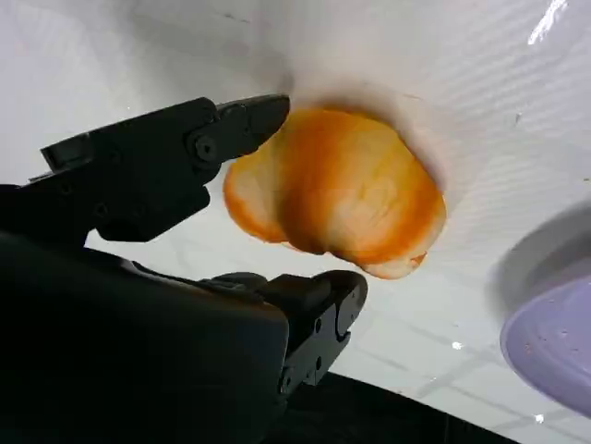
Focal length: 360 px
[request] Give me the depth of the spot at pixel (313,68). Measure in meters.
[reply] It's 0.136 m away.
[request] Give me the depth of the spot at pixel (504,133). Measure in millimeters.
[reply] About 127 mm from the camera.
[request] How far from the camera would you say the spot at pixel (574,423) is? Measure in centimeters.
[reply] That's 28.9 cm.
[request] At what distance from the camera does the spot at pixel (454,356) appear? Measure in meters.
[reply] I'd estimate 0.268 m.
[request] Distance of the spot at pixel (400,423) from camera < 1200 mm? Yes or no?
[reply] yes
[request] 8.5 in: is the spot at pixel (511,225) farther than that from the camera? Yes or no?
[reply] no
